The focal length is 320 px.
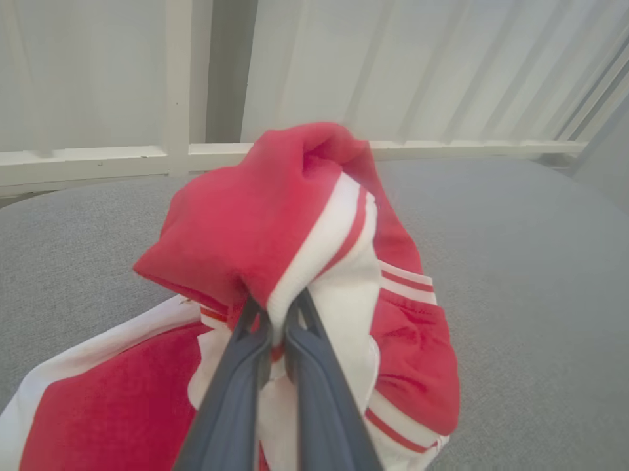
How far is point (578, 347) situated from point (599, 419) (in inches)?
2.43

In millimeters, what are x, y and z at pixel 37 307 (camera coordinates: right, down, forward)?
(-198, 51, 199)

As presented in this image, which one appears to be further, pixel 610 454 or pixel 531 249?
pixel 531 249

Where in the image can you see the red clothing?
(274, 261)

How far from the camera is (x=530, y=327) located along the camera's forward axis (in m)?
0.276

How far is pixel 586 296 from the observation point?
32.9 centimetres

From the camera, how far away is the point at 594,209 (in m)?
0.507

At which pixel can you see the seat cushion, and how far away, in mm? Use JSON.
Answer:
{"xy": [542, 275], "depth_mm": 335}

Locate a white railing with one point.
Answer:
(183,153)

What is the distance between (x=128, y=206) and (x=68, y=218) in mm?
53

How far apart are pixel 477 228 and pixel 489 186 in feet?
0.422

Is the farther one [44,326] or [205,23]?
[205,23]

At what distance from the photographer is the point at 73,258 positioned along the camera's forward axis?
0.231 m

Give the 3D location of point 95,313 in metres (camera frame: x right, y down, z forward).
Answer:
(-0.150, 0.053, 0.198)

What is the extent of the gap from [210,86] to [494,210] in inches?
19.59

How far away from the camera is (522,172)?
0.544m

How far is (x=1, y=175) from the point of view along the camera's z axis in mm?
423

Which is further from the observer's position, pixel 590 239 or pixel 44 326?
pixel 590 239

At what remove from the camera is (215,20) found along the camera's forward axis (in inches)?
20.21

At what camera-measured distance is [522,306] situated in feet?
0.959
